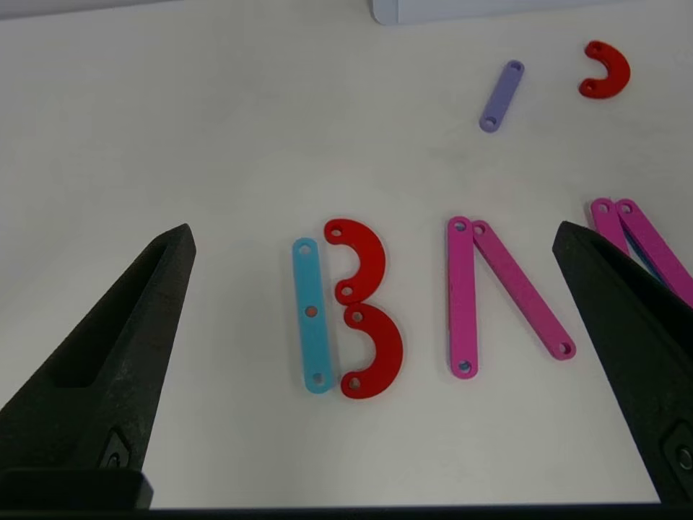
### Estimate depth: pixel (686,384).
around 75 mm

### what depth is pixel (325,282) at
around 373 mm

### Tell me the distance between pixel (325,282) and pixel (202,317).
around 99 mm

